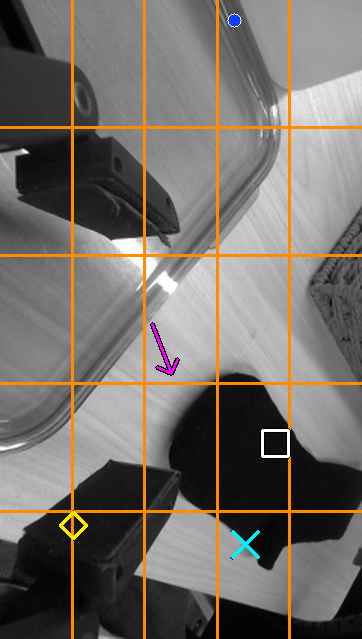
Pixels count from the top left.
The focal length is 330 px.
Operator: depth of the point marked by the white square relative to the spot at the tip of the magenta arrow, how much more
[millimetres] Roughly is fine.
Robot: by 59 millimeters
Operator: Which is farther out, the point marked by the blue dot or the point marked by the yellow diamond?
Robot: The point marked by the blue dot is deeper.
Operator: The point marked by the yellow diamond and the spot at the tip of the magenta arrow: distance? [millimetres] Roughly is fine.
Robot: Approximately 102 millimeters.
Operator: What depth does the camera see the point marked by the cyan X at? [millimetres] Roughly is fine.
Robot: Estimated at 245 millimeters.
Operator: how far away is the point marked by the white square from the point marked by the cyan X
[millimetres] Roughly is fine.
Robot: 86 millimeters or so.
